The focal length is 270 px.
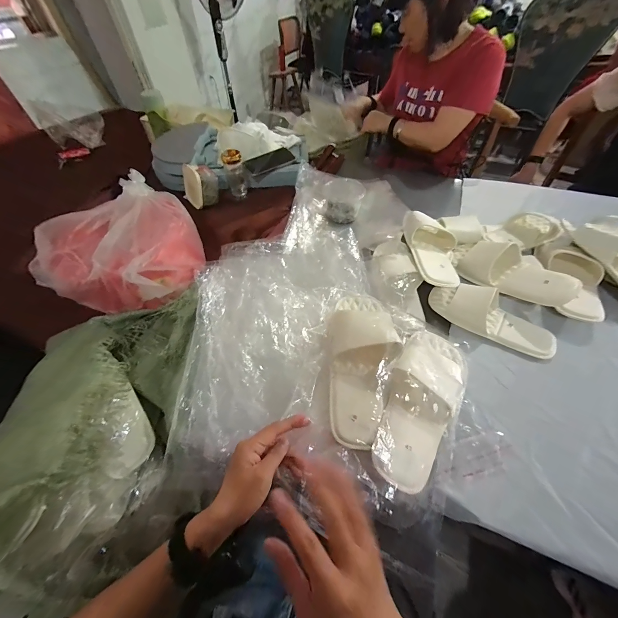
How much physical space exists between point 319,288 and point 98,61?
2176mm

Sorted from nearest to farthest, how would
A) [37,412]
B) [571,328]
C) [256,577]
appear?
[256,577] → [37,412] → [571,328]

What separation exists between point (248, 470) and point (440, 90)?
112.8 cm

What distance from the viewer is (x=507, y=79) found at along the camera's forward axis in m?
1.468

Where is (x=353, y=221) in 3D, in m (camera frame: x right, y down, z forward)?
(0.122, -0.242, 0.750)

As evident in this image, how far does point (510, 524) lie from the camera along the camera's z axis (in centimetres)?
36.9

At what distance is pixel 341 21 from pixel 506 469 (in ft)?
8.827

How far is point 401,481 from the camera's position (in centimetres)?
37.5

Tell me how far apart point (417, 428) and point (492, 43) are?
1.049 meters

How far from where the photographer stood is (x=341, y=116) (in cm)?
98.6

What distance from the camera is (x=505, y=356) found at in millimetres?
507

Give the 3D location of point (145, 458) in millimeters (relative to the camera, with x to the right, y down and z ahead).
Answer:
(-261, 238, 434)

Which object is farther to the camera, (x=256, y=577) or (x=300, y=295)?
(x=300, y=295)

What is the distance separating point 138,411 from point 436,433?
0.485 metres

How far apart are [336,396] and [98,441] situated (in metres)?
0.378

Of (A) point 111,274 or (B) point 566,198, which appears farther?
(B) point 566,198

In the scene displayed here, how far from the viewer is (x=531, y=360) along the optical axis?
49.6 cm

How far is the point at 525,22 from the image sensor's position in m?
1.293

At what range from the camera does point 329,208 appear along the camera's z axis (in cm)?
75.1

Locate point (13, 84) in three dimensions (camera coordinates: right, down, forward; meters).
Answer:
(-1.532, -1.162, 1.410)

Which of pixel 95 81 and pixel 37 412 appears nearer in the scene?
pixel 37 412

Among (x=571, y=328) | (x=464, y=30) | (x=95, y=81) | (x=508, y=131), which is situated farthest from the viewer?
(x=508, y=131)

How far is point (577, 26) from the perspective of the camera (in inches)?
48.66
